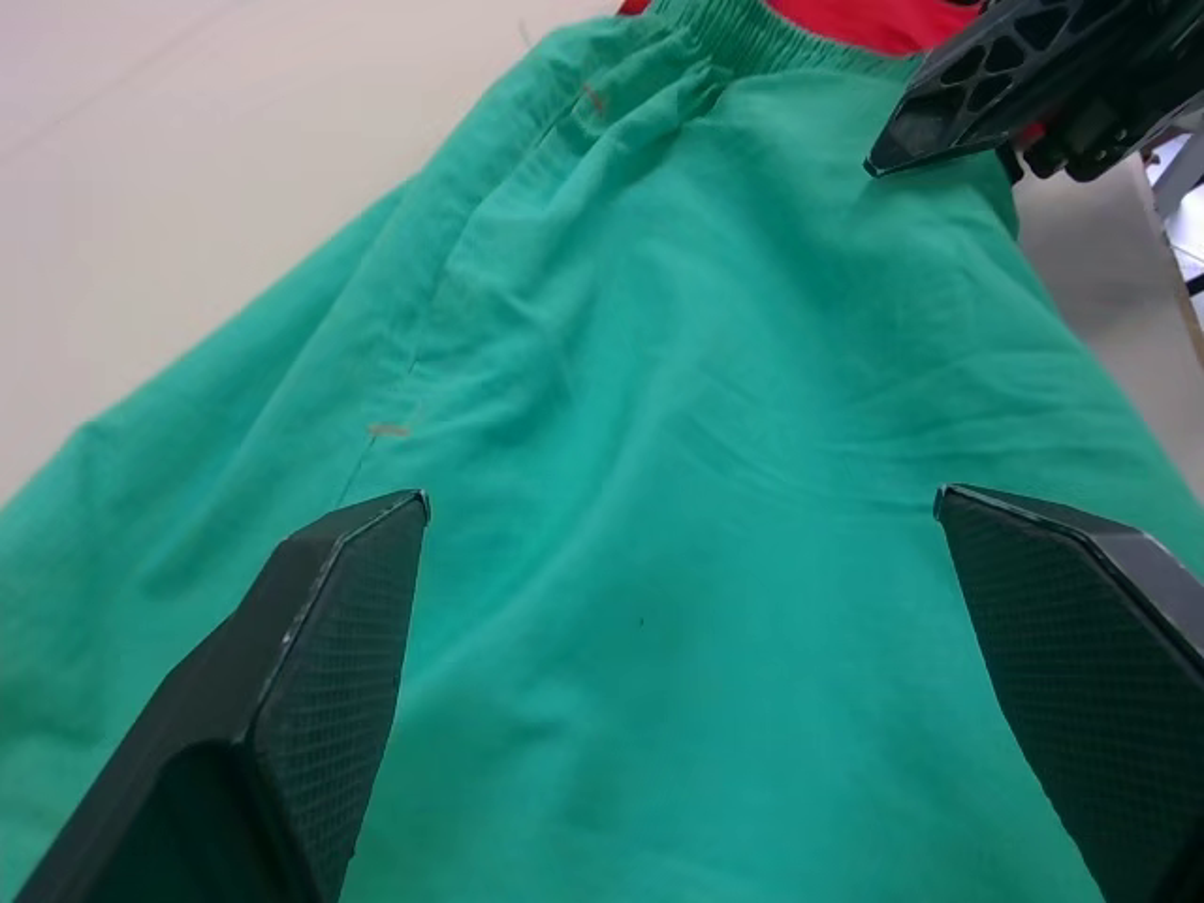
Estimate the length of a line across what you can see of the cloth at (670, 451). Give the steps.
True size ≈ 23.3 cm
Endpoints: (61, 451), (1161, 451)
Apparent size = 1161 - 61 = 1100 px
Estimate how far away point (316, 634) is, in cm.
6.6
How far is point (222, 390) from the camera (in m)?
0.168
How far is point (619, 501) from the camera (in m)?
0.153
